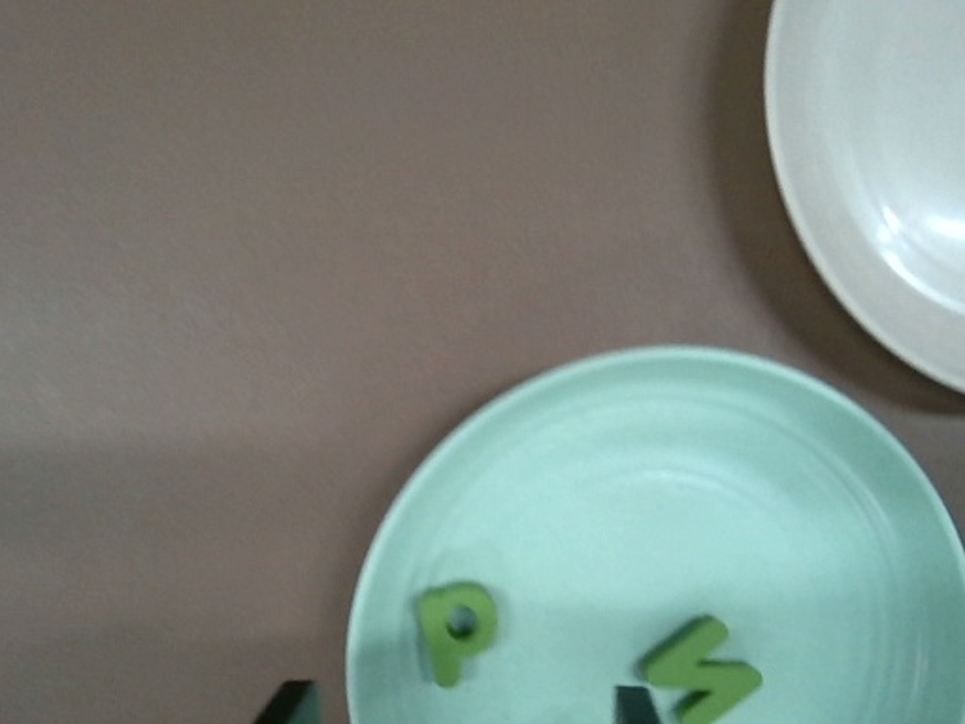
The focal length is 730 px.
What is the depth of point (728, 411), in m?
0.224
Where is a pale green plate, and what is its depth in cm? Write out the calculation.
Pixel: (641, 491)
Edge pixels: (349, 680), (963, 550)
Size in pixels = sqrt((963 - 349)^2 + (680 - 550)^2) = 628 px
Actual size ≈ 18.5 cm
Depth = focal length * actual size / size in pixels = 730 * 18.5 / 628 = 21.5 cm
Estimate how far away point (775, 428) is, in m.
0.223
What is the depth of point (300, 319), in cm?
23.5
